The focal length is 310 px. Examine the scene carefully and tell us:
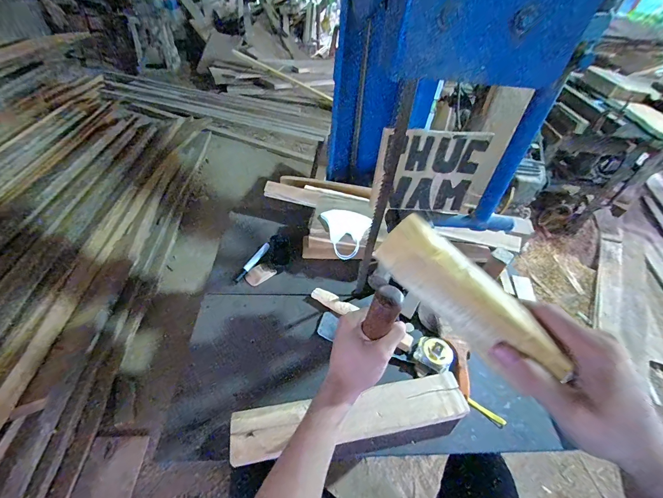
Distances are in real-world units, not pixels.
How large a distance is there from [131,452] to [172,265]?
0.828m

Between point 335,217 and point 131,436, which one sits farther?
point 131,436

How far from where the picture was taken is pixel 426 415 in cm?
52.6

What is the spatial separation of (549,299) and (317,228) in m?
1.658

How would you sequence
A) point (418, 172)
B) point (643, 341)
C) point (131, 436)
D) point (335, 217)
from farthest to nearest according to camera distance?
point (643, 341) → point (131, 436) → point (335, 217) → point (418, 172)

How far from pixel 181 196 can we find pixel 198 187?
0.553 ft

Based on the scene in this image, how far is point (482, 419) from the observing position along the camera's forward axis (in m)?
0.561

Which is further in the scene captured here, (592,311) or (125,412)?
(592,311)

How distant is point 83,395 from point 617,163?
9.213ft

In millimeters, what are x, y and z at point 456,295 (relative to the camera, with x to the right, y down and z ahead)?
(107, 40, 268)

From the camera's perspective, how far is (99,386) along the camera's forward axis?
112.9cm

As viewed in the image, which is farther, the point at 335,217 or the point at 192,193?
the point at 192,193

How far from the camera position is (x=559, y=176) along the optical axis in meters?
1.928

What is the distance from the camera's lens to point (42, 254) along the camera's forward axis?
116.4 cm

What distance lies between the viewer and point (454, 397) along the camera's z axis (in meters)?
0.549

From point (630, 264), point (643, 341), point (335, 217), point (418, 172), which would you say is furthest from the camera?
point (630, 264)

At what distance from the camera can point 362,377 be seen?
1.161 ft

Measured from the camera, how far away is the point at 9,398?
93.5cm

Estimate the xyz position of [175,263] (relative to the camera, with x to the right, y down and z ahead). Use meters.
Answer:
(-0.820, 0.075, 1.636)

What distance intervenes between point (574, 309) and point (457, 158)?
1726mm

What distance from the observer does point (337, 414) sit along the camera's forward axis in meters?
0.350

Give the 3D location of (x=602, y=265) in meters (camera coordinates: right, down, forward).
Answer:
(1.597, 0.096, 1.837)

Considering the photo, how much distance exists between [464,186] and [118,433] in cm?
135.2
